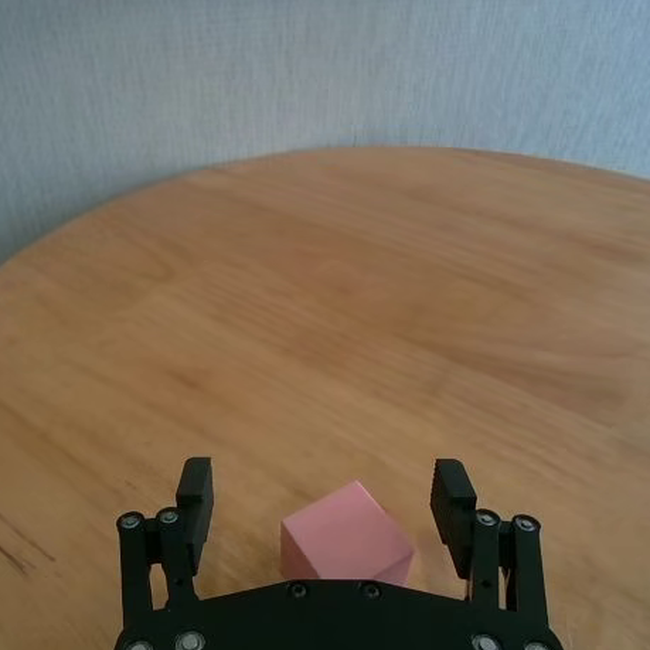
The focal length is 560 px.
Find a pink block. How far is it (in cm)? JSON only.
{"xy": [343, 537], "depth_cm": 16.8}
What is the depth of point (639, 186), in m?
0.443
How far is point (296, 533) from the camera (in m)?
0.169
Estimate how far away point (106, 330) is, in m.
0.295
